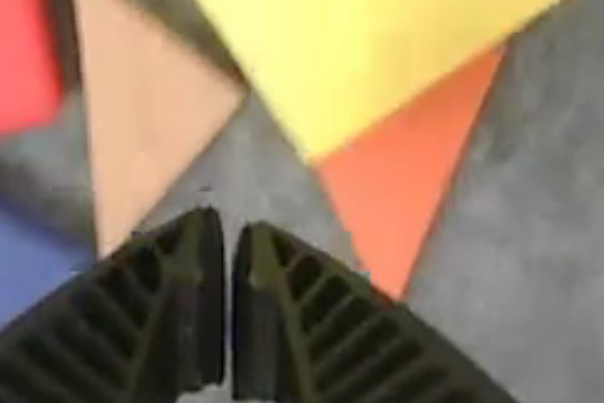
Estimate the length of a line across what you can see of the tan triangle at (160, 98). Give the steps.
Real size ≈ 2.5 cm
Edges: (85, 106), (243, 91)
Apparent size = √((243 − 85)² + (106 − 91)²) = 159 px
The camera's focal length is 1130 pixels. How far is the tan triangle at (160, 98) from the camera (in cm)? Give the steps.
Depth = focal length × real size ÷ apparent size = 1130 × 2.5 ÷ 159 = 17.8 cm
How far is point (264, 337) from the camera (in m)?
0.117
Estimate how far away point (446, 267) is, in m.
0.194
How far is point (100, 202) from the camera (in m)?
0.180
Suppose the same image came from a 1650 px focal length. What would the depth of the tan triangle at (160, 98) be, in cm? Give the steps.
Depth = focal length × real size ÷ apparent size = 1650 × 2.5 ÷ 159 = 25.9 cm
